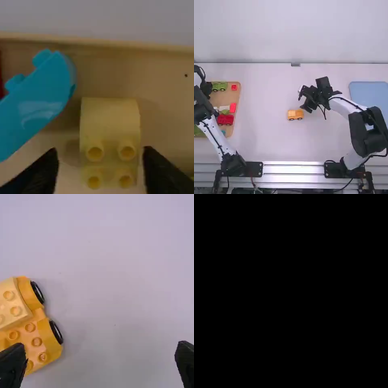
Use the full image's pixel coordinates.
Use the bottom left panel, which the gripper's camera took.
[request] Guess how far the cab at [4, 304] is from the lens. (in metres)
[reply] 0.146 metres
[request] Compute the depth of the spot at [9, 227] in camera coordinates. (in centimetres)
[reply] 20.8 centimetres
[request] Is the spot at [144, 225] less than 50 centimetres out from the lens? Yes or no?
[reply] yes
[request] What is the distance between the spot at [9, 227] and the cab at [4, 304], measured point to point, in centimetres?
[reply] 11.7 centimetres
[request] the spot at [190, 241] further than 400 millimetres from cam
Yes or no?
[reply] no
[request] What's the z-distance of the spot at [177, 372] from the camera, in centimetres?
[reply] 17.8 centimetres
